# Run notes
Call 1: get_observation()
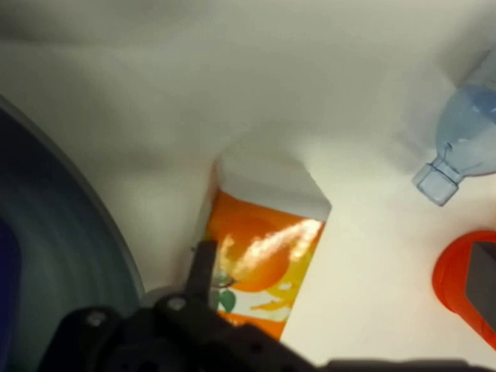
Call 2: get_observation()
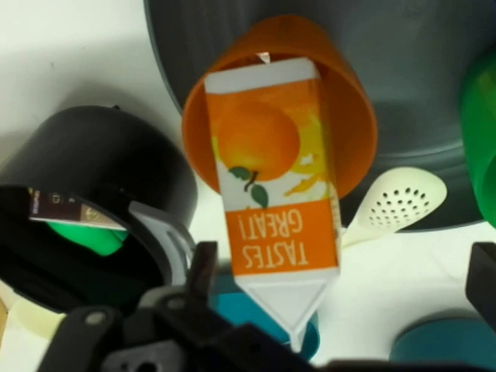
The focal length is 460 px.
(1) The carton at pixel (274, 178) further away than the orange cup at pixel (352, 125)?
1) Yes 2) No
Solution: 2)
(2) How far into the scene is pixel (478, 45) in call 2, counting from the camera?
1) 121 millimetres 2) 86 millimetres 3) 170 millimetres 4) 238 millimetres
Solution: 4)
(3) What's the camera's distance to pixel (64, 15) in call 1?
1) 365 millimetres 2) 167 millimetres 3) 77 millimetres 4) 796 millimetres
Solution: 2)
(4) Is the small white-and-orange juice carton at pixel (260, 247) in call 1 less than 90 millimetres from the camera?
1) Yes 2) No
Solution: 2)
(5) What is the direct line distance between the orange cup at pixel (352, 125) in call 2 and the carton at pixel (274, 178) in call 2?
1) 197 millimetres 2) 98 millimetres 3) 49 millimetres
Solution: 3)
